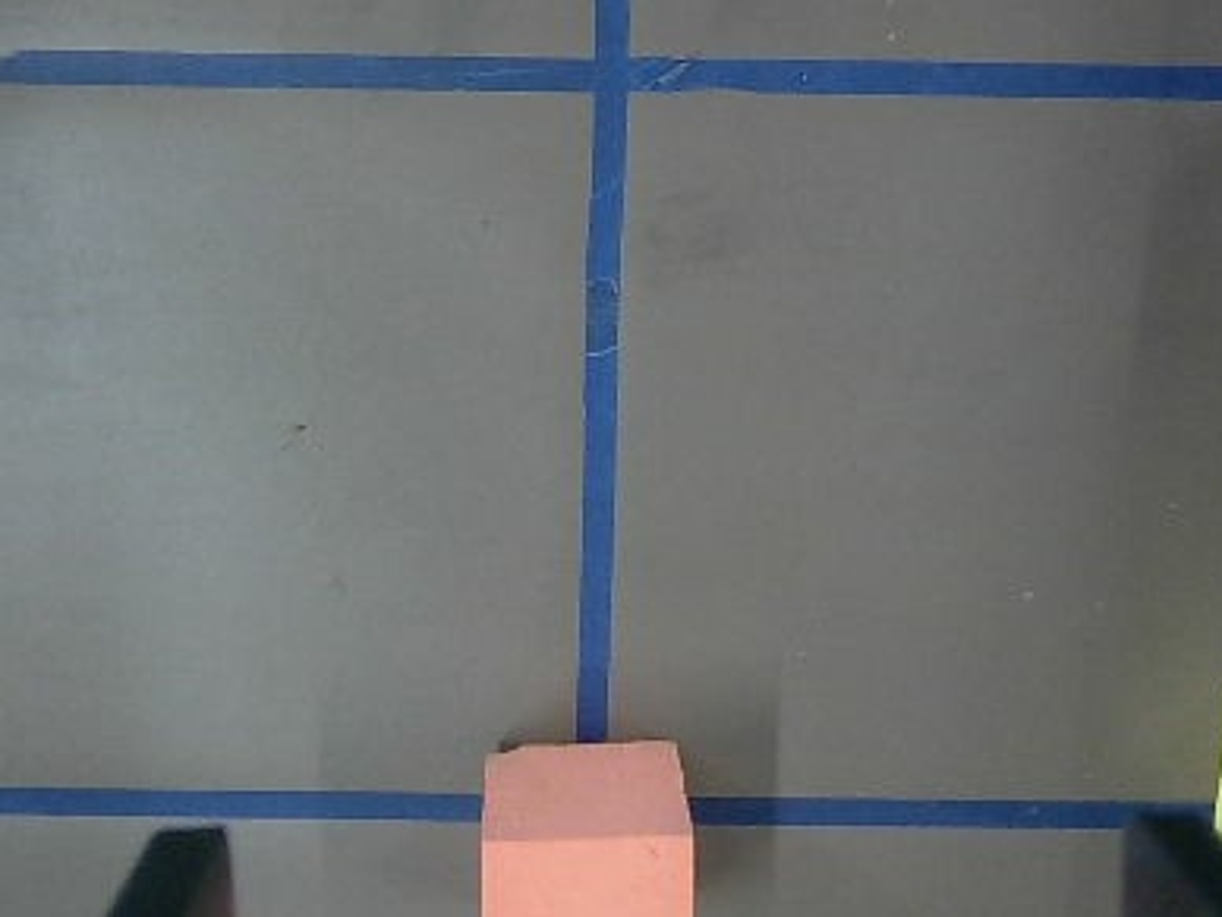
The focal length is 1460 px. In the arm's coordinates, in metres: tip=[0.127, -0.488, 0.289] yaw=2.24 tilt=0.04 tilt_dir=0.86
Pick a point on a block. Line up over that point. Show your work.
Block: pixel (587, 820)
Where the gripper would land: (599, 379)
Offset right in the image: about -0.007 m
Offset up in the image: about -0.120 m
Image right, in the arm's axes = (cos(yaw), sin(yaw)) = (cos(2.24), sin(2.24)) = (-0.620, 0.784)
Image up, in the arm's axes = (-sin(yaw), cos(yaw)) = (-0.784, -0.620)
Move = offset right * image right + offset up * image up = -0.007 * (-0.620, 0.784) + (-0.120) * (-0.784, -0.620) = (0.098, 0.069) m
Goal = tip + move = (0.127, -0.488) + (0.098, 0.069) = (0.225, -0.419) m
Distance to move = sqrt(0.098^2 + 0.069^2) = 0.120 m
Lined up before moving (within 0.02 m)? 0.120 >= 0.02, so no
